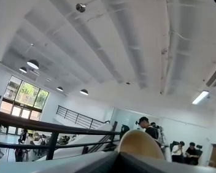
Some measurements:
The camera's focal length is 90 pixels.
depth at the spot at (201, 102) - 3.3 metres
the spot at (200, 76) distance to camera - 2.4 metres
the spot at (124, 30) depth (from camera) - 2.7 metres
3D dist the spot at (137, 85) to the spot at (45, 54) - 5.5 metres
